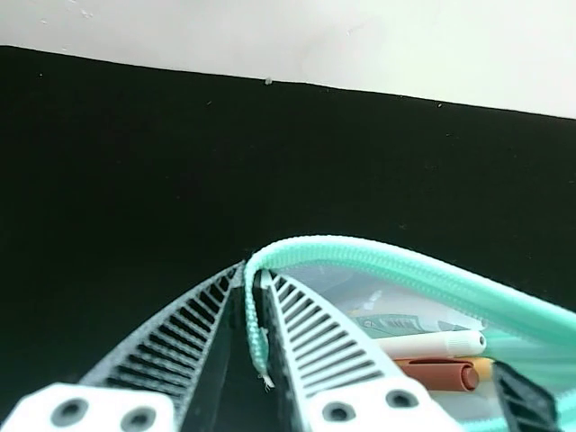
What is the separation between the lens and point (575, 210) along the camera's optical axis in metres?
0.327

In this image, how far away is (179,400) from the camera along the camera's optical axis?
86 millimetres

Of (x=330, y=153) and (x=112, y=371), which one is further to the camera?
(x=330, y=153)

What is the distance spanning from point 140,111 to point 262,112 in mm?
105

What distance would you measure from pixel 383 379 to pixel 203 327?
53 millimetres

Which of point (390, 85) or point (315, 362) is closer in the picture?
point (315, 362)

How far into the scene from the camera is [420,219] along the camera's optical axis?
325mm

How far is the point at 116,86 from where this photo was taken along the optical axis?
0.361 meters

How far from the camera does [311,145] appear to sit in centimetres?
34.4

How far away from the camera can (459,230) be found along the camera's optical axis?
0.322 meters

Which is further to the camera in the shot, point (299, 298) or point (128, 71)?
point (128, 71)

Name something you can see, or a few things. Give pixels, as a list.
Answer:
- brown pen (442, 373)
- white pen (432, 344)

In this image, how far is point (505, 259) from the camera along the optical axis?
0.315 metres

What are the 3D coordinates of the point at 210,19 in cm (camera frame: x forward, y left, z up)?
(37.7, 7.2, 18.2)

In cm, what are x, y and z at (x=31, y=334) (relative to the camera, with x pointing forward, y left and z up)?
(29.9, 18.8, -8.7)

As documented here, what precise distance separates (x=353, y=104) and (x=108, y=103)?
0.700 ft

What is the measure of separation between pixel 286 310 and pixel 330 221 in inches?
8.24

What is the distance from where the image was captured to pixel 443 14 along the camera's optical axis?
37.1cm
